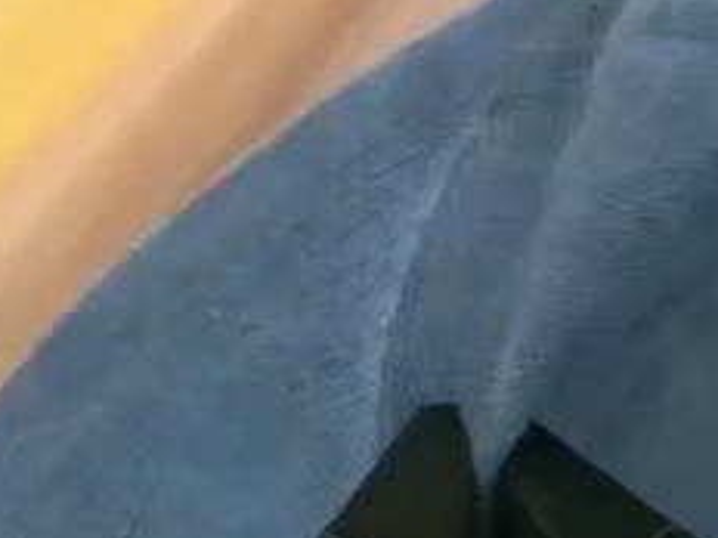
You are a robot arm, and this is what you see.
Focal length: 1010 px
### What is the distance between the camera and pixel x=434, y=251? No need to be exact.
0.12 meters

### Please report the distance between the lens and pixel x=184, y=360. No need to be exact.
0.13 meters

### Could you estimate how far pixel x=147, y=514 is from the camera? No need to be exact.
0.13 meters

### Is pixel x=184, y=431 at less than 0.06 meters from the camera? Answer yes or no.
no

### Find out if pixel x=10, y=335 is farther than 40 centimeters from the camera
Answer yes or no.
no

